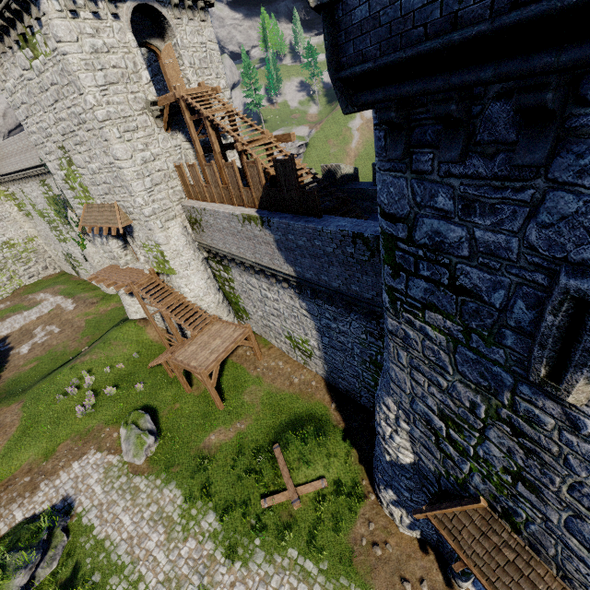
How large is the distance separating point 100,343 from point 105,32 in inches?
805

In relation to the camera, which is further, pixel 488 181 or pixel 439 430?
pixel 439 430

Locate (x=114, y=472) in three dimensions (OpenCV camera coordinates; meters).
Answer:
(-9.61, 9.46, 15.73)

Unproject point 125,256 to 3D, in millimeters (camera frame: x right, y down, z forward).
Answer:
(-13019, -2944, 22703)

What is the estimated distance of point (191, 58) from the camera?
18031mm

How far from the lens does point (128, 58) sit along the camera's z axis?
15.2m

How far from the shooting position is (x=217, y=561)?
11609 mm

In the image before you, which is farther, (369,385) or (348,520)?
(369,385)

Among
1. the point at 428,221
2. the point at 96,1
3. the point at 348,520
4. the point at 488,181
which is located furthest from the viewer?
the point at 96,1

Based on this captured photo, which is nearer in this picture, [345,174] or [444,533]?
[444,533]

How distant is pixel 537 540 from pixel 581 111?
296 inches

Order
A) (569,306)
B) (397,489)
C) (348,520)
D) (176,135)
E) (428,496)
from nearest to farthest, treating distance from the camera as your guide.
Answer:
(569,306), (428,496), (397,489), (348,520), (176,135)

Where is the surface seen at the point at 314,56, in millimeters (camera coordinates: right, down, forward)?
(4892, -58819, 72812)

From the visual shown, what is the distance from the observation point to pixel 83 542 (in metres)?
13.2

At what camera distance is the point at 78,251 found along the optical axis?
115 feet

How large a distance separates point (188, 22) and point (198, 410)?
76.1ft

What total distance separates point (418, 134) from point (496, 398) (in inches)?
184

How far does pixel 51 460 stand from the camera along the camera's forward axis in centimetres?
1717

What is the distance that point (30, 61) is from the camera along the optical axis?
15055mm

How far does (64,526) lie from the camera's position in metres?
13.8

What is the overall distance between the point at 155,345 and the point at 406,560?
831 inches

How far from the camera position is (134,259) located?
23047mm

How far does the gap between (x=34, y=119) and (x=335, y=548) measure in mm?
27641
